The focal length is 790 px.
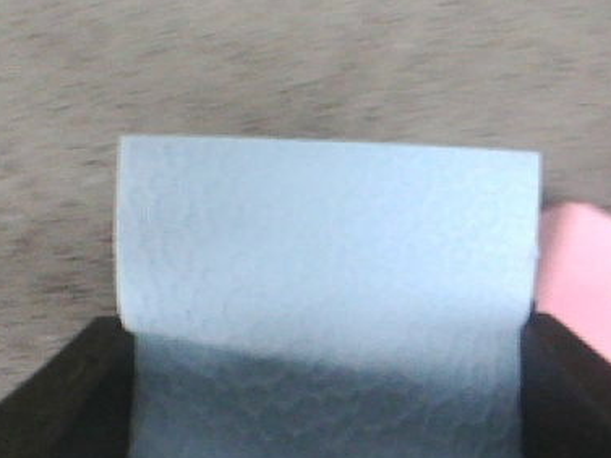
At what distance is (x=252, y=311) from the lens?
11.1cm

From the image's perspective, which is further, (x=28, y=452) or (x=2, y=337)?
(x=2, y=337)

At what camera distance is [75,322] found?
0.913ft

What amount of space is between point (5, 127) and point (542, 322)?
23.0 cm

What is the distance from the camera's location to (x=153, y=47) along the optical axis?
29.7 cm

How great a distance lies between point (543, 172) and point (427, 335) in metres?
0.219

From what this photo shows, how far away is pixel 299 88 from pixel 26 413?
0.229 meters

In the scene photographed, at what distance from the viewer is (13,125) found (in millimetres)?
286

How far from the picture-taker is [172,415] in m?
0.111

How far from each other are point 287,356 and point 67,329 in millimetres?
186

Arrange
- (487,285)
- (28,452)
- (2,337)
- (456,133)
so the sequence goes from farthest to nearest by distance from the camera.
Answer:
1. (456,133)
2. (2,337)
3. (487,285)
4. (28,452)

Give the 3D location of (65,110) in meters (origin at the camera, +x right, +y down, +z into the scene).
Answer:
(-0.087, -0.043, 0.289)

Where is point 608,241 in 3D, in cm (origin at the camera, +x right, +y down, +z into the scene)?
(9.3, 0.4, 24.5)

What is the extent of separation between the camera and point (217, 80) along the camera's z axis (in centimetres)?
29.9

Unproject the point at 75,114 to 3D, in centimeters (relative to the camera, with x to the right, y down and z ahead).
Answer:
(-8.4, -4.2, 29.0)

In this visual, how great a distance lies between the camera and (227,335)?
0.111m

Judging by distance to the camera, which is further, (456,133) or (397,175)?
(456,133)

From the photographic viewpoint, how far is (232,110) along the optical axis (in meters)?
0.298

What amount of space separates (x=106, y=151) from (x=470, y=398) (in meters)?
0.209

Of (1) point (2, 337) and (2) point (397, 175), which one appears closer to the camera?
(2) point (397, 175)

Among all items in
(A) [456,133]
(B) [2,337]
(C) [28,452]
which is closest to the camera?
(C) [28,452]

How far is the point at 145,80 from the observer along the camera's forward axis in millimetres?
295
